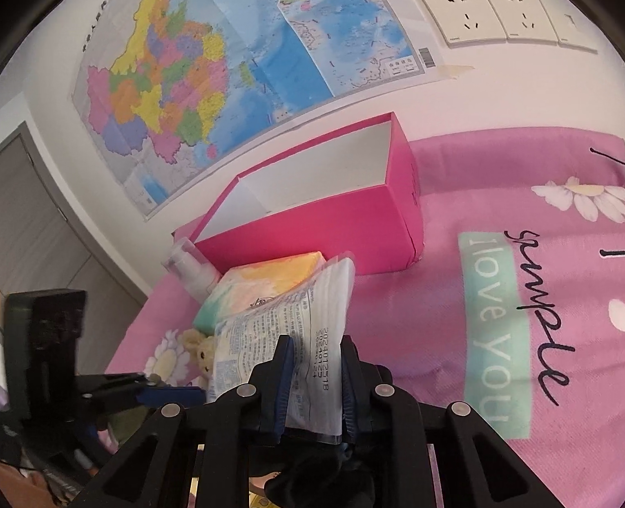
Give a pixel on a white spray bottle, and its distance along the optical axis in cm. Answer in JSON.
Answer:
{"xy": [192, 269], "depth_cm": 25.7}

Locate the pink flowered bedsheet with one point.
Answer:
(539, 277)

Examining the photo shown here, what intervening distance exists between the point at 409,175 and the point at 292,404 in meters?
0.225

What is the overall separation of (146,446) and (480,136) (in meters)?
0.390

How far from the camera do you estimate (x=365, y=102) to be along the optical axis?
0.296 metres

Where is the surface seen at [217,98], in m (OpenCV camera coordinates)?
(-0.163, -0.275, 0.356)

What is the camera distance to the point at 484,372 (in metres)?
0.118

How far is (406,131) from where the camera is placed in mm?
304

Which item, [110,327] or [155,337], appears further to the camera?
[110,327]

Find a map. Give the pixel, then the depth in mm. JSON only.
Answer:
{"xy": [216, 72], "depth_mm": 319}

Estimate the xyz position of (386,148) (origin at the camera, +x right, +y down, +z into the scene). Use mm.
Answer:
(96, -141, 302)

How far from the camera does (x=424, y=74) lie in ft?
0.774

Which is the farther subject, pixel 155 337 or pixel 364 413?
pixel 155 337

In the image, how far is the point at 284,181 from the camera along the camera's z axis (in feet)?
1.307

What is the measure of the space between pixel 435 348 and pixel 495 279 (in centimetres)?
7.5

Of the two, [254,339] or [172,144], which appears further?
[172,144]

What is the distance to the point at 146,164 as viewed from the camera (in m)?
0.542

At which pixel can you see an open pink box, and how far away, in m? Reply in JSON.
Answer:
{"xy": [314, 228], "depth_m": 0.212}

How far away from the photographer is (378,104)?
292 mm

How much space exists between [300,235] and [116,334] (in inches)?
59.01

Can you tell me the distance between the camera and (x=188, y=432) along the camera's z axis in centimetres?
5.6
